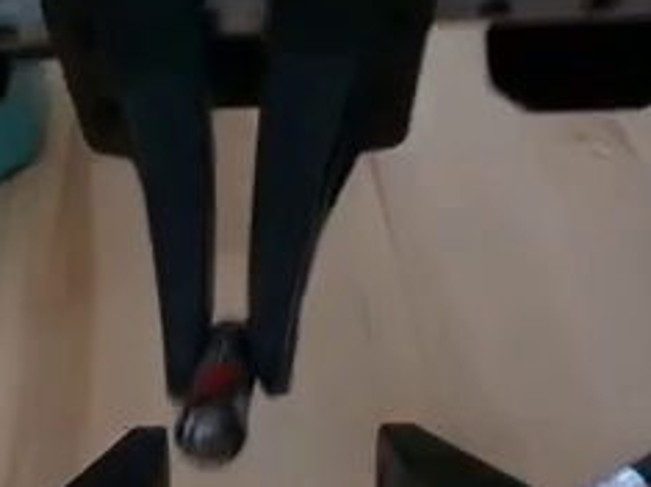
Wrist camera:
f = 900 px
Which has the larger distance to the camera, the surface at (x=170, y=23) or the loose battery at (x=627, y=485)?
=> It's the loose battery at (x=627, y=485).
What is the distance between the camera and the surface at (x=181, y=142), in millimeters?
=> 158 mm from the camera.
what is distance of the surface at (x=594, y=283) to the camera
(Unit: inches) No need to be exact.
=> Depth: 12 in.
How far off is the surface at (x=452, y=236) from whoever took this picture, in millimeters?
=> Its depth is about 329 mm.
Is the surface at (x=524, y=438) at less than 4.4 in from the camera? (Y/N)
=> N
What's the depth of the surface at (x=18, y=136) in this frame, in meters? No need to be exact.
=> Estimated at 0.41 m.
